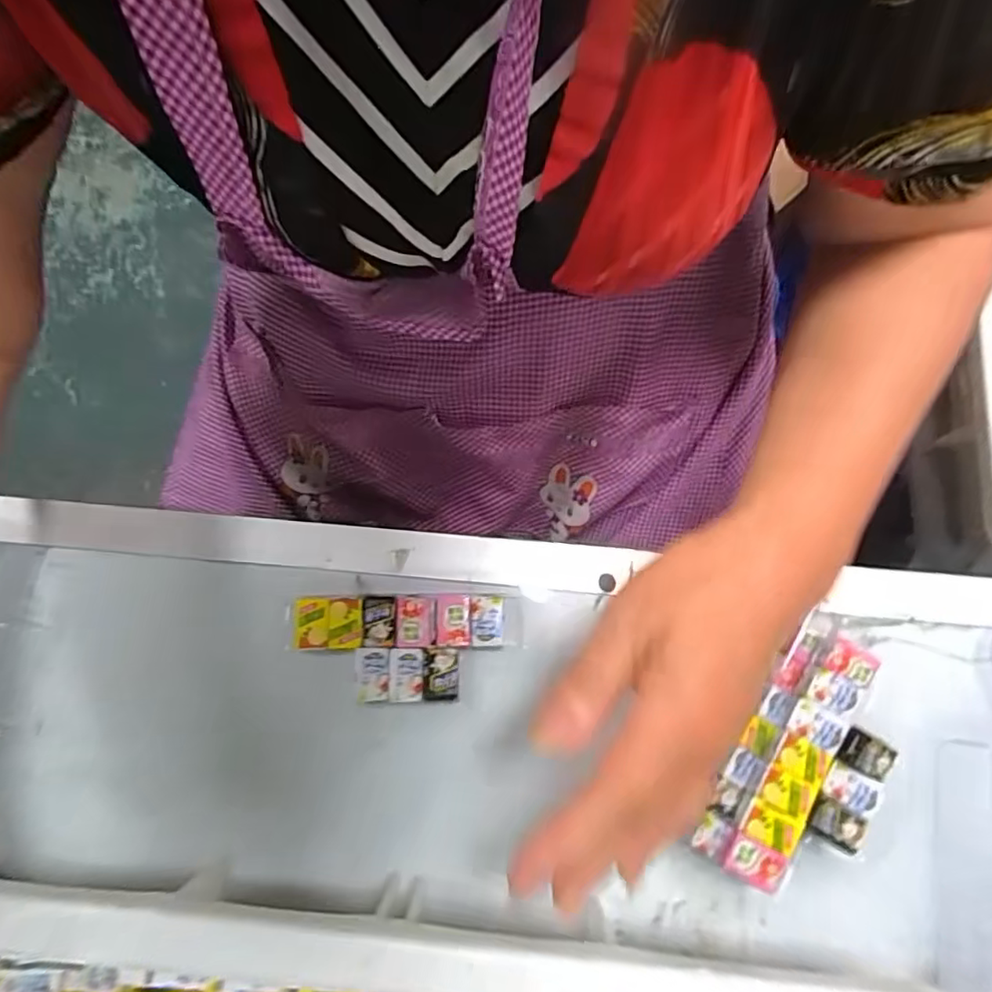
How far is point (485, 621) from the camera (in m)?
0.297
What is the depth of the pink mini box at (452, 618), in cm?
30.1
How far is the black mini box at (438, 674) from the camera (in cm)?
29.5
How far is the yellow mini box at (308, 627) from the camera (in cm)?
29.9
